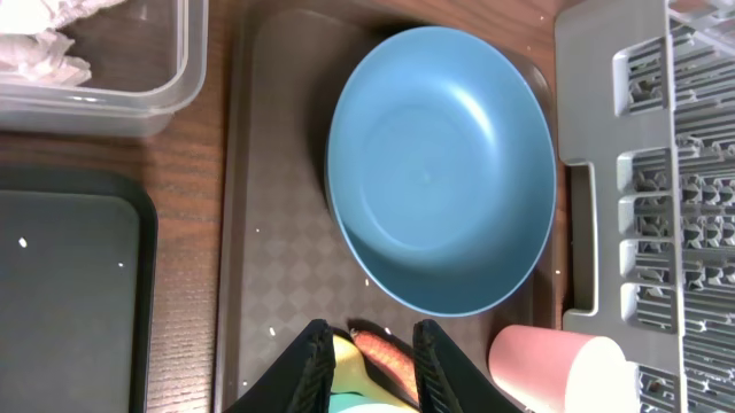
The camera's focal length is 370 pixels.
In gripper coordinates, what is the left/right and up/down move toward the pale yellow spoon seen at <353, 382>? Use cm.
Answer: To line the gripper up with the pale yellow spoon seen at <353, 382> in its own frame, it should move 1.1 centimetres left and 15.4 centimetres down.
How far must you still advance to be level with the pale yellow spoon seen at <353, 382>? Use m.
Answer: 0.110 metres.
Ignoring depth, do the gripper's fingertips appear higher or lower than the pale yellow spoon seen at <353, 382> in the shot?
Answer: In the shot, the gripper's fingertips appear higher than the pale yellow spoon seen at <353, 382>.
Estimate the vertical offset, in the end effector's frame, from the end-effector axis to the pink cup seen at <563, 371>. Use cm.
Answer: In the gripper's frame, the vertical correction needed to align with the pink cup seen at <563, 371> is 14.4 centimetres down.
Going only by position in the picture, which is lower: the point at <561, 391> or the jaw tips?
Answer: In the picture, the point at <561, 391> appears lower than the jaw tips.
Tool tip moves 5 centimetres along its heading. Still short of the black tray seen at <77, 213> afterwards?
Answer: Yes
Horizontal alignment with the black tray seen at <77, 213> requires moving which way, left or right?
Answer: The black tray seen at <77, 213>? left.
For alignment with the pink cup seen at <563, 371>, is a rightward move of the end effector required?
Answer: Yes
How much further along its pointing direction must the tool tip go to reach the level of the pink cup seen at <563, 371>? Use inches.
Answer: 4.4 inches in the pointing direction.
